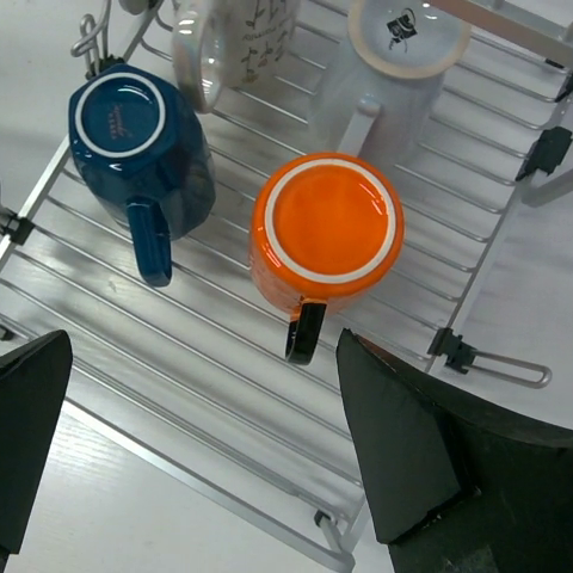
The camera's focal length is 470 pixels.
**Question:** If a wiper moved rightward across the whole photo, which would it pass later, the blue mug at (139, 142) or the white mug at (380, 88)?
**Answer:** The white mug

**Question:** Looking from the bottom of the picture upward, is the orange mug at (326, 220) seen later than the white mug at (380, 88)?
**Answer:** No

**Question:** From the camera's angle, does the blue mug at (139, 142) head right if it's pushed at the orange mug at (326, 220)?
**Answer:** Yes

**Question:** Suppose the arm on whichever side of the frame is closer handles the dish rack at (183, 379). Is that the right-side arm?
**Answer:** No

